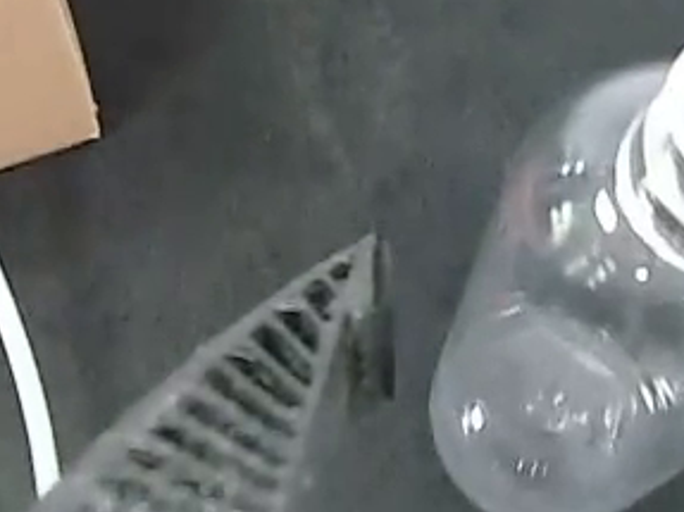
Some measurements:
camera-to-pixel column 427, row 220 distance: 19.7 cm
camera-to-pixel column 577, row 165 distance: 10.7 cm
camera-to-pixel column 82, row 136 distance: 19.4 cm
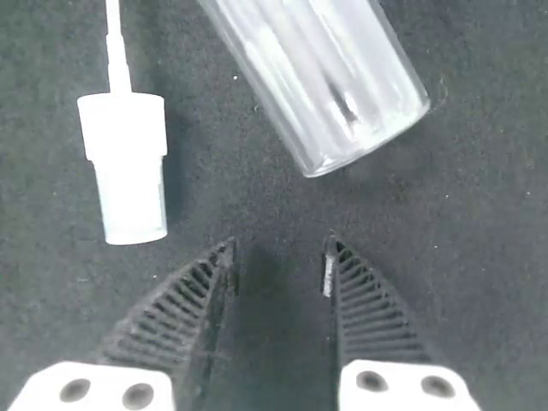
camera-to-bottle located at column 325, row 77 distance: 13.2 cm
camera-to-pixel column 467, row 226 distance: 14.6 cm
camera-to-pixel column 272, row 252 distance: 13.4 cm
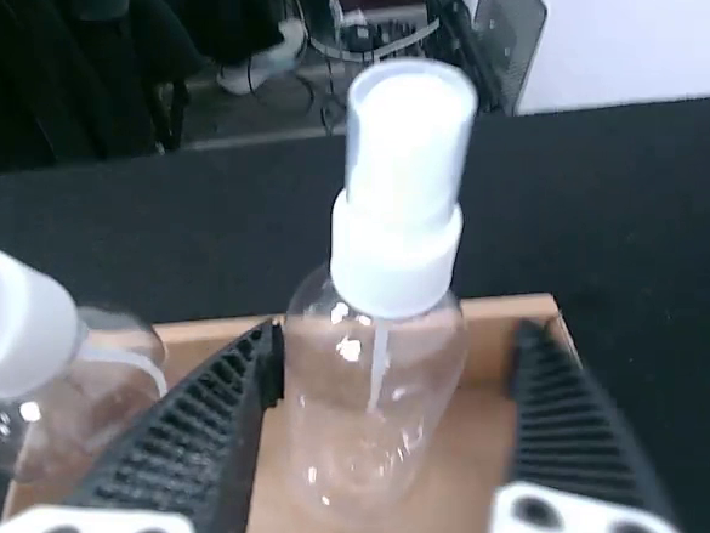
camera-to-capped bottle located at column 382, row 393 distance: 12.3 cm
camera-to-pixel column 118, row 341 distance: 12.2 cm
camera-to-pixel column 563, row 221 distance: 25.6 cm
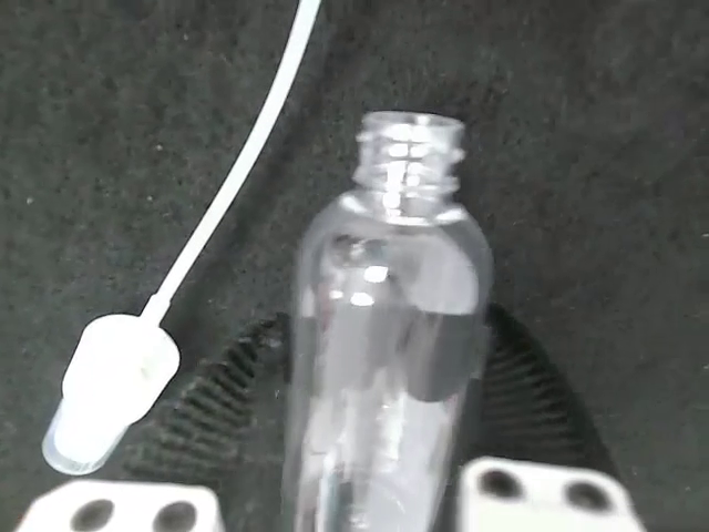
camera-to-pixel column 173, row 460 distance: 8.7 cm
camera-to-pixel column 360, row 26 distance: 10.4 cm
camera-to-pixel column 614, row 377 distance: 14.4 cm
